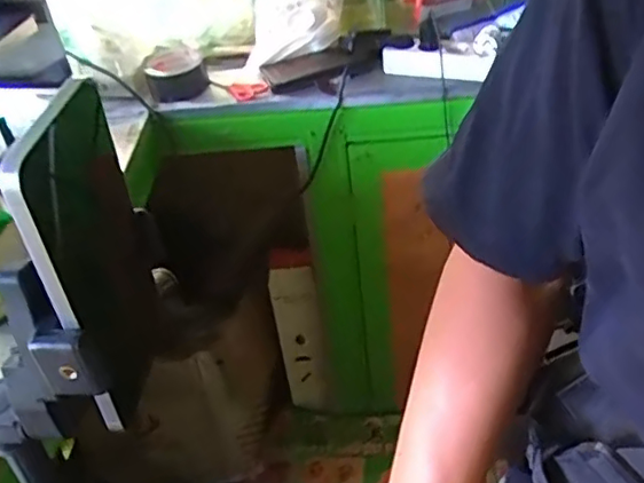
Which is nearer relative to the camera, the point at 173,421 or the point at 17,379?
the point at 17,379

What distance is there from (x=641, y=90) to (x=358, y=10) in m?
1.107

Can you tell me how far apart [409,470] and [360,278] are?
0.923m

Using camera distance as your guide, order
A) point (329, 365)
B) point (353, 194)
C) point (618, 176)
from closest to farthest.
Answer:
1. point (618, 176)
2. point (353, 194)
3. point (329, 365)

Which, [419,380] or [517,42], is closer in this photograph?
[517,42]

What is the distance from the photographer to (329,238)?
1208 mm

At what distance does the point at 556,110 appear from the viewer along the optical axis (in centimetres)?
28.8

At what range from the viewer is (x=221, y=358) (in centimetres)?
131.7

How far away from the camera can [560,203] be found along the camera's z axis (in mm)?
315

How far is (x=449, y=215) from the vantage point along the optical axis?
0.394m

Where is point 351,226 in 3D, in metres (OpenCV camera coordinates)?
(0.054, -0.028, 1.208)

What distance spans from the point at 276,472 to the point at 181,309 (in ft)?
1.580

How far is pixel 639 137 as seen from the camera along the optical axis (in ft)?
0.746

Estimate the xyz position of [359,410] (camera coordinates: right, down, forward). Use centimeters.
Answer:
(8.6, 38.6, 151.7)

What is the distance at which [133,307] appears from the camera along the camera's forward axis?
117.9 centimetres

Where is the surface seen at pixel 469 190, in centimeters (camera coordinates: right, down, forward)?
(8.3, -2.9, 36.9)

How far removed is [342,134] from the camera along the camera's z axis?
1038mm

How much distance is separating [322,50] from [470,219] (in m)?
0.759

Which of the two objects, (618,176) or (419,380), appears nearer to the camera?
(618,176)

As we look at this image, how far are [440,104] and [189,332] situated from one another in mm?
613

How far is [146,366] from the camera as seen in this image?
1198 mm

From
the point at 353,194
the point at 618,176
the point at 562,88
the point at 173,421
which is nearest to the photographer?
the point at 618,176

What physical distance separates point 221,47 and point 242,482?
89.5cm
